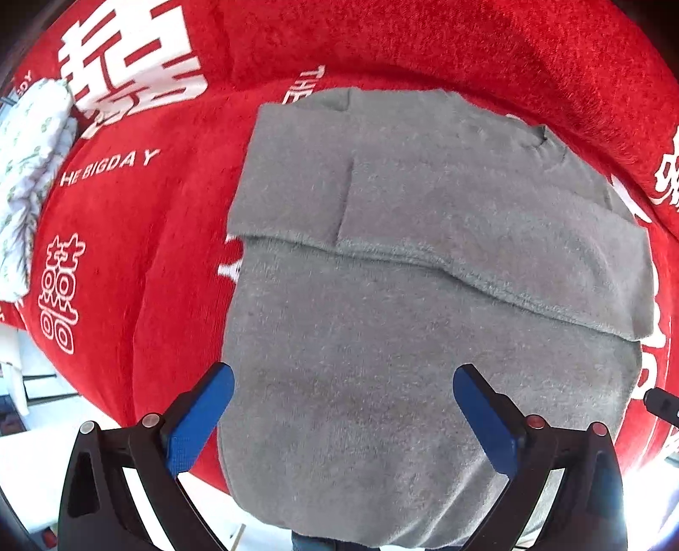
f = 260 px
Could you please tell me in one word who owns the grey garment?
Unknown

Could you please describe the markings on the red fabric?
The red fabric has white lettering and white Chinese-style characters on it.

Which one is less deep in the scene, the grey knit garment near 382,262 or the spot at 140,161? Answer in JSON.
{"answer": "grey knit garment near 382,262"}

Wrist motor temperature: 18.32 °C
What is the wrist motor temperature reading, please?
18.32 °C

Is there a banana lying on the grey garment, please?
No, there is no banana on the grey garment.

